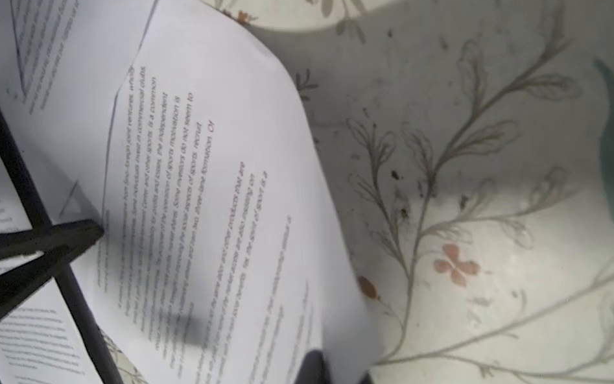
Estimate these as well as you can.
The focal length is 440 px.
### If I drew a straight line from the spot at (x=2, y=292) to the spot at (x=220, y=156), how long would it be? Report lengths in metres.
0.15 metres

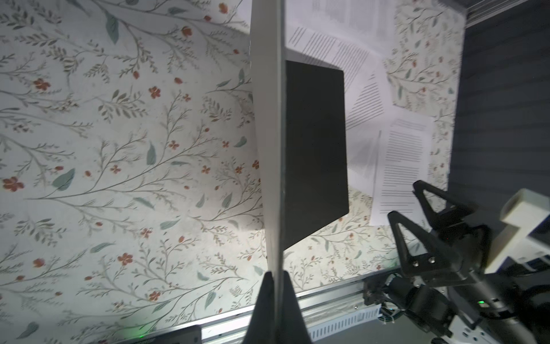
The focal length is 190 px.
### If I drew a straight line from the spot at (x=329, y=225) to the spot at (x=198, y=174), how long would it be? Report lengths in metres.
0.31 metres

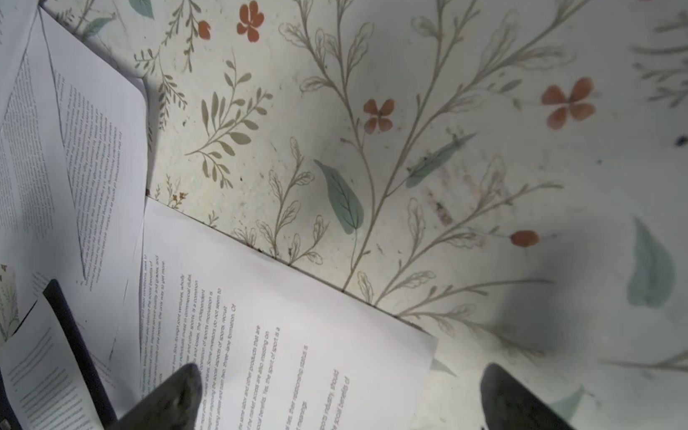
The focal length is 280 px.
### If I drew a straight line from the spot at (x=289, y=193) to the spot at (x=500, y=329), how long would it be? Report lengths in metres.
0.10 metres

